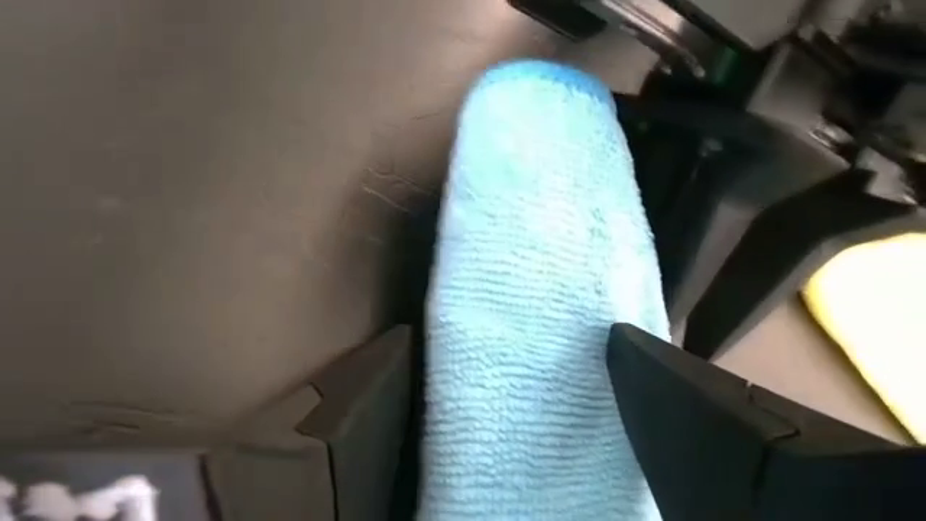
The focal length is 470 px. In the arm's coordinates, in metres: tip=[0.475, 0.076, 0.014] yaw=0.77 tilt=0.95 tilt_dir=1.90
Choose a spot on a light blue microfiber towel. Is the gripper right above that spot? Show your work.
Light blue microfiber towel: at (544, 274)
Going straight down, the gripper lands at: (510, 343)
Error right in the picture ≈ 0.001 m
Error up in the picture ≈ 0.013 m
Picture right, in the arm's axes = (cos(yaw), sin(yaw)) = (cos(0.77), sin(0.77)) = (0.718, 0.696)
Picture up, in the arm's axes = (-sin(yaw), cos(yaw)) = (-0.696, 0.718)
Move = error right × picture right + error up × picture up = 0.001 × (0.718, 0.696) + 0.013 × (-0.696, 0.718) = (-0.008, 0.010) m
New position = tip + move = (0.475, 0.076) + (-0.008, 0.010) = (0.467, 0.086) m
Distance to move = √((-0.008)² + 0.010²) = 0.013 m
Lined up (within 0.02 m)? 0.013 < 0.02, so yes
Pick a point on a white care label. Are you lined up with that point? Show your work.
White care label: at (133, 494)
Going straight down, the gripper lands at: (510, 343)
Error right in the picture ≈ -0.065 m
Error up in the picture ≈ -0.033 m
Picture right, in the arm's axes = (cos(yaw), sin(yaw)) = (cos(0.77), sin(0.77)) = (0.718, 0.696)
Picture up, in the arm's axes = (-sin(yaw), cos(yaw)) = (-0.696, 0.718)
Move = error right × picture right + error up × picture up = -0.065 × (0.718, 0.696) + (-0.033) × (-0.696, 0.718) = (-0.024, -0.069) m
New position = tip + move = (0.475, 0.076) + (-0.024, -0.069) = (0.451, 0.007) m
Distance to move = √((-0.024)² + (-0.069)²) = 0.073 m
Lined up (within 0.02 m)? 0.073 ≥ 0.02, so no
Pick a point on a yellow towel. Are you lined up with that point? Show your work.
Yellow towel: at (865, 290)
Going straight down, the gripper lands at: (510, 343)
Error right in the picture ≈ 0.282 m
Error up in the picture ≈ 0.082 m
Picture right, in the arm's axes = (cos(yaw), sin(yaw)) = (cos(0.77), sin(0.77)) = (0.718, 0.696)
Picture up, in the arm's axes = (-sin(yaw), cos(yaw)) = (-0.696, 0.718)
Move = error right × picture right + error up × picture up = 0.282 × (0.718, 0.696) + 0.082 × (-0.696, 0.718) = (0.145, 0.255) m
New position = tip + move = (0.475, 0.076) + (0.145, 0.255) = (0.620, 0.331) m
Distance to move = √(0.145² + 0.255²) = 0.293 m
Lined up (within 0.02 m)? 0.293 ≥ 0.02, so no
